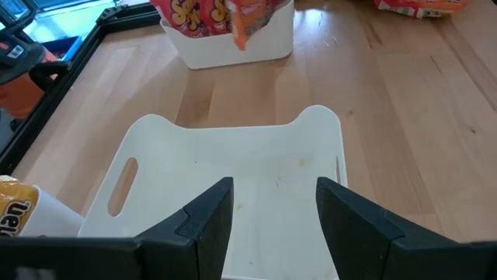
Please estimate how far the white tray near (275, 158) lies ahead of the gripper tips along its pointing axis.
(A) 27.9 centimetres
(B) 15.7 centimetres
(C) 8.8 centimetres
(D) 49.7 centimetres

B

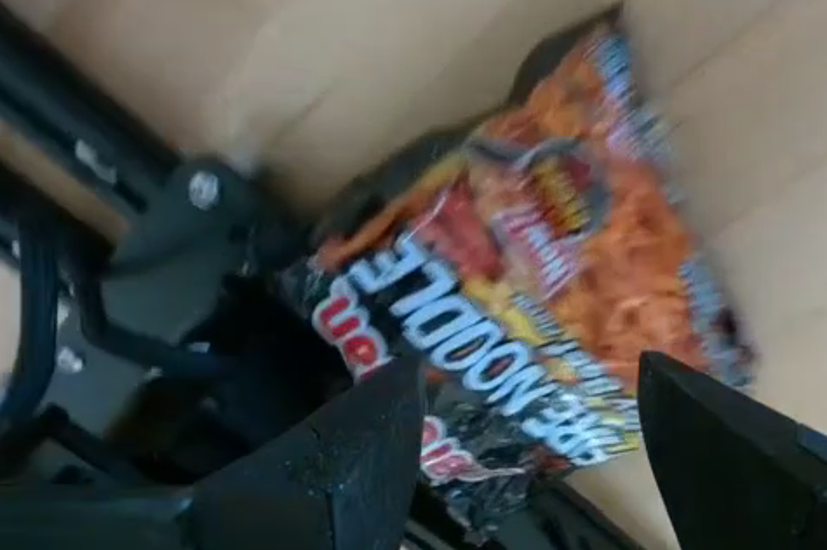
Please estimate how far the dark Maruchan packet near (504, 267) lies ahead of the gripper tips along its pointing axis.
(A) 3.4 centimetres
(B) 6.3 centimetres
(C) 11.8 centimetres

A

